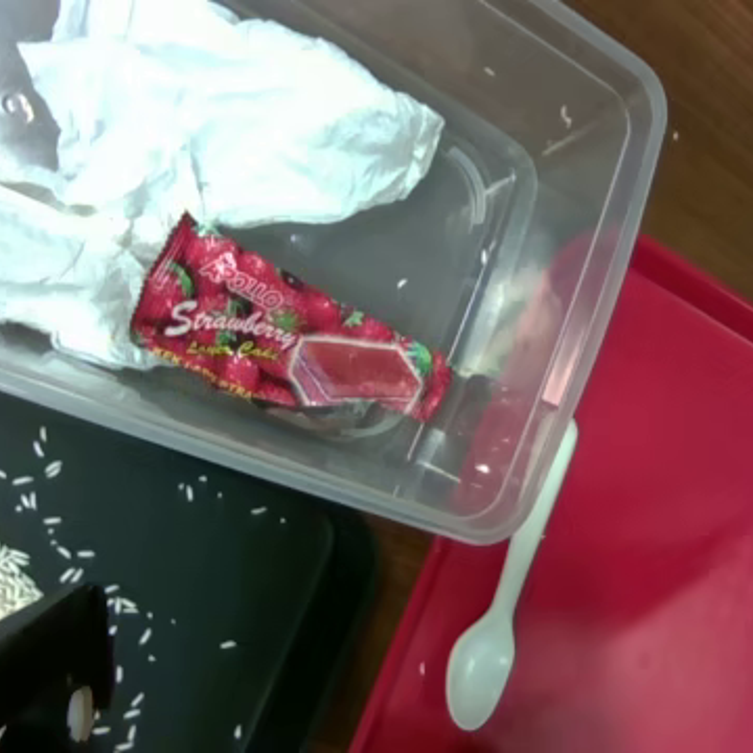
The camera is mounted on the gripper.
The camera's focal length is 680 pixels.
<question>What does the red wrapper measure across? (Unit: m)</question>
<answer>0.051 m</answer>
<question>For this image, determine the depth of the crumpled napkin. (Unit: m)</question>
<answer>0.266 m</answer>
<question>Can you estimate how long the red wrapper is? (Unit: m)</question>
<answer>0.132 m</answer>
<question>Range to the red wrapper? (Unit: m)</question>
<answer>0.286 m</answer>
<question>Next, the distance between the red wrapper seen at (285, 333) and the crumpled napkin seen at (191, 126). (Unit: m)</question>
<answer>0.089 m</answer>
